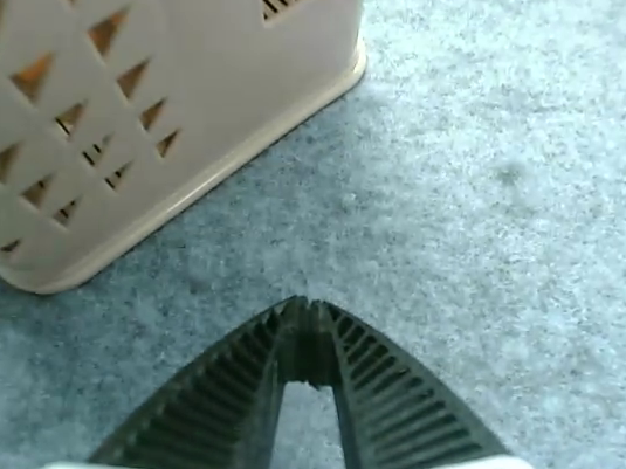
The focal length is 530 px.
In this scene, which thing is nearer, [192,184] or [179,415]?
[179,415]

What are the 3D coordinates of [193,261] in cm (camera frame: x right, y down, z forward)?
(-3.7, 0.8, 16.8)

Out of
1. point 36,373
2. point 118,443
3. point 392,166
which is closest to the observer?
point 118,443

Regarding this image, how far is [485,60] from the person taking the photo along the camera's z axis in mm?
195

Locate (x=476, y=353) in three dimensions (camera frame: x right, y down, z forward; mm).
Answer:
(50, 37, 160)

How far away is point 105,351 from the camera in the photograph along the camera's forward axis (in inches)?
6.25

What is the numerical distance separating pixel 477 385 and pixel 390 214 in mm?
60

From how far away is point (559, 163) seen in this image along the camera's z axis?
0.182 m

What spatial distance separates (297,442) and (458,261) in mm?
74

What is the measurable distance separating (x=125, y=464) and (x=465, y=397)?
10.4 cm

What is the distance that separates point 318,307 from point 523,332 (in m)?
0.075

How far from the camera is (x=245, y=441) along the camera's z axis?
9.0 centimetres

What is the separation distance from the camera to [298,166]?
17.9cm

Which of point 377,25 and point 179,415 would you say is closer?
point 179,415

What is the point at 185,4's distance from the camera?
12.3cm

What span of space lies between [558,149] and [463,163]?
3.6 cm

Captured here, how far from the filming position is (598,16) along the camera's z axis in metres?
0.204

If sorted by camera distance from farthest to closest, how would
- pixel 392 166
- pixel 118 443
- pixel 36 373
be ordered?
1. pixel 392 166
2. pixel 36 373
3. pixel 118 443

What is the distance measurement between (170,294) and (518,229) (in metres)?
0.114

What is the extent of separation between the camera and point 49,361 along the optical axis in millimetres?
157

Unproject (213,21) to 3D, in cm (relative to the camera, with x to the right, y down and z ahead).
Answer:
(-2.5, -5.3, 13.3)

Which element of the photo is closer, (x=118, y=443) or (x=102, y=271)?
(x=118, y=443)

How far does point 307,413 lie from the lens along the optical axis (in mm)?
154
